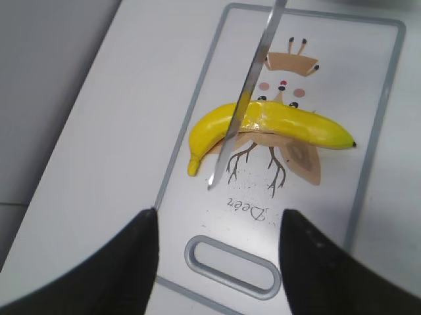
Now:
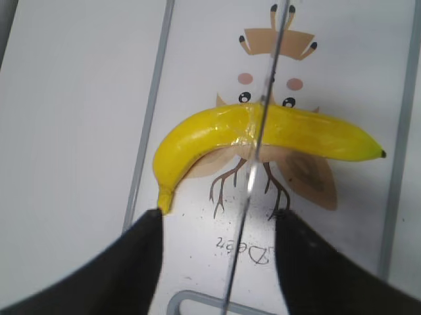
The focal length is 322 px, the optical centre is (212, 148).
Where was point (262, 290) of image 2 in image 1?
[257, 239]
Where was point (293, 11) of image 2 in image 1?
[304, 42]
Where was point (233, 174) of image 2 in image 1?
[246, 153]
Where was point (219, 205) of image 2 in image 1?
[233, 174]
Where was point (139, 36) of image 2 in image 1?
[191, 52]
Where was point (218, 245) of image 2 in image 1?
[228, 204]
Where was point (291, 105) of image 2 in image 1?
[295, 107]
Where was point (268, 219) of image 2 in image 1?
[268, 188]
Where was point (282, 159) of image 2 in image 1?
[283, 145]
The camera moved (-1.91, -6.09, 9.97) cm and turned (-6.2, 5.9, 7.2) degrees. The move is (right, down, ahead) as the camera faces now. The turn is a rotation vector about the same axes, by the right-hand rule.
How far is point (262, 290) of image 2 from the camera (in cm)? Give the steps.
Same point in image 1: (257, 239)
Lens distortion: small
Without the rotation = (257, 239) rotated by (6.2, -5.9, -7.2) degrees = (231, 198)
Disparity in y = 198 - 290 = -92 px
Pixels from centre = 198 - 148 = 50 px
Depth = (focal length * move down - pixels from centre * move ahead) / disparity = (322 * (-6.09) - 50 * 9.97) / (-92) = (-1960.98 - 498.5) / (-92) = -2459.48 / (-92) = 26.7 cm
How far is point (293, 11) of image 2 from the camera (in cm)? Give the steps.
Same point in image 1: (304, 42)
Lens distortion: small
Without the rotation = (304, 42) rotated by (6.2, -5.9, -7.2) degrees = (256, -4)
Disparity in x = 256 - 293 = -37 px
Pixels from centre = 256 - 212 = 44 px
Depth = (focal length * move right - pixels from centre * move ahead) / disparity = (322 * (-1.91) - 44 * 9.97) / (-37) = (-615.02 - 438.68) / (-37) = -1053.7 / (-37) = 28.5 cm
